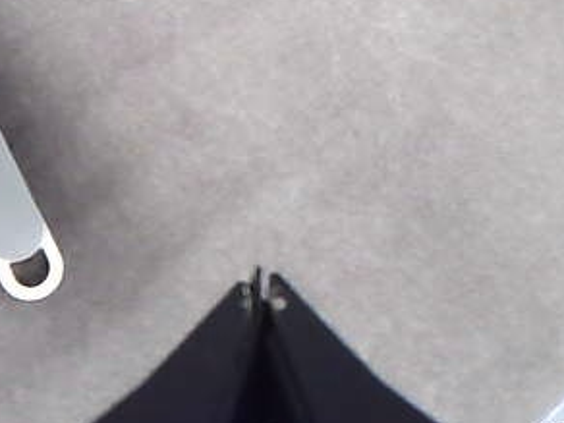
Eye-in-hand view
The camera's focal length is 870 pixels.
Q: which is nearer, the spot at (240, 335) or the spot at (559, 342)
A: The spot at (240, 335)
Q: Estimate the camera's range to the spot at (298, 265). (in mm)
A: 297 millimeters
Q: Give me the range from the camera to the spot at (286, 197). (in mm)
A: 301 millimeters
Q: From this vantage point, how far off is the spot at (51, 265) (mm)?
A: 272 millimeters
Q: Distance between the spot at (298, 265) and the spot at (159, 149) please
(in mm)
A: 61 millimeters
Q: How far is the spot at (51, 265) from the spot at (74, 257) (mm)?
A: 8 millimeters
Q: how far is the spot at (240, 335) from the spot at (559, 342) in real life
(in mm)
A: 232 millimeters
